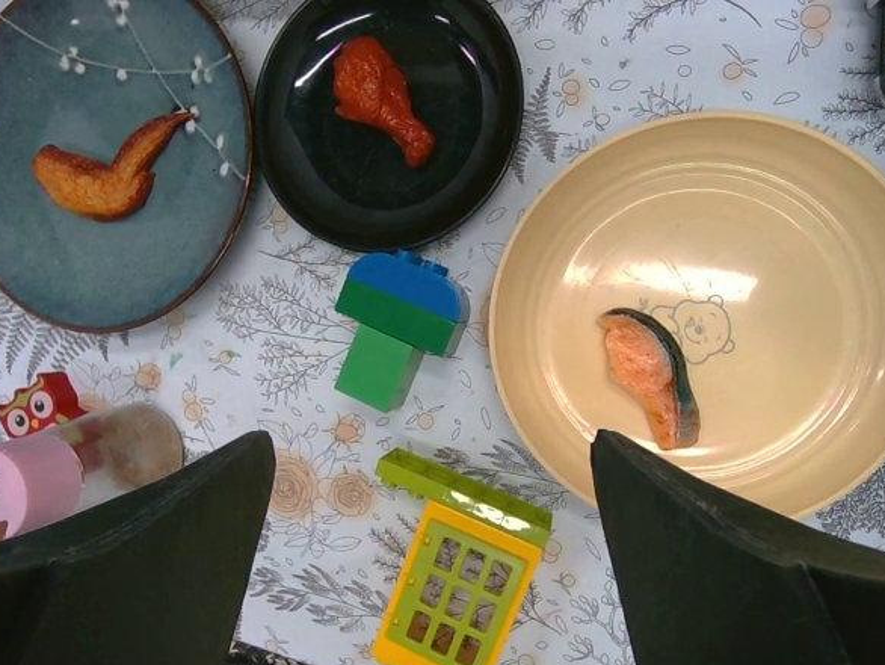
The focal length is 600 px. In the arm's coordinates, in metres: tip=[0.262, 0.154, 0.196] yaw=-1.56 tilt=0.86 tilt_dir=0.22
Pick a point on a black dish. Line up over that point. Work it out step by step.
Black dish: pixel (337, 173)
Going straight down, the gripper lands at: (508, 396)
Offset right in the picture ≈ -0.100 m
Offset up in the picture ≈ 0.122 m
Picture right, in the arm's axes = (cos(yaw), sin(yaw)) = (cos(-1.56), sin(-1.56)) = (0.011, -1.000)
Picture up, in the arm's axes = (-sin(yaw), cos(yaw)) = (1.000, 0.011)
Move = offset right · picture right + offset up · picture up = -0.100 · (0.011, -1.000) + 0.122 · (1.000, 0.011) = (0.121, 0.101) m
Target = tip + move = (0.262, 0.154) + (0.121, 0.101) = (0.383, 0.255) m
Distance to move = √(0.121² + 0.101²) = 0.158 m
Lined up before the move (within 0.02 m)? 0.158 ≥ 0.02, so no
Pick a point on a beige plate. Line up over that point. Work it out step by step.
Beige plate: pixel (740, 227)
Going straight down, the gripper lands at: (508, 396)
Offset right in the picture ≈ 0.111 m
Offset up in the picture ≈ 0.084 m
Picture right, in the arm's axes = (cos(yaw), sin(yaw)) = (cos(-1.56), sin(-1.56)) = (0.011, -1.000)
Picture up, in the arm's axes = (-sin(yaw), cos(yaw)) = (1.000, 0.011)
Move = offset right · picture right + offset up · picture up = 0.111 · (0.011, -1.000) + 0.084 · (1.000, 0.011) = (0.085, -0.110) m
Target = tip + move = (0.262, 0.154) + (0.085, -0.110) = (0.347, 0.044) m
Distance to move = √(0.085² + (-0.110)²) = 0.139 m
Lined up before the move (within 0.02 m)? 0.139 ≥ 0.02, so no
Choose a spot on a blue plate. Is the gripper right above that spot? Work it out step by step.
Blue plate: pixel (59, 74)
Going straight down, the gripper lands at: (508, 396)
Offset right in the picture ≈ -0.282 m
Offset up in the picture ≈ 0.193 m
Picture right, in the arm's axes = (cos(yaw), sin(yaw)) = (cos(-1.56), sin(-1.56)) = (0.011, -1.000)
Picture up, in the arm's axes = (-sin(yaw), cos(yaw)) = (1.000, 0.011)
Move = offset right · picture right + offset up · picture up = -0.282 · (0.011, -1.000) + 0.193 · (1.000, 0.011) = (0.190, 0.284) m
Target = tip + move = (0.262, 0.154) + (0.190, 0.284) = (0.452, 0.438) m
Distance to move = √(0.190² + 0.284²) = 0.342 m
Lined up (within 0.02 m)? 0.342 ≥ 0.02, so no
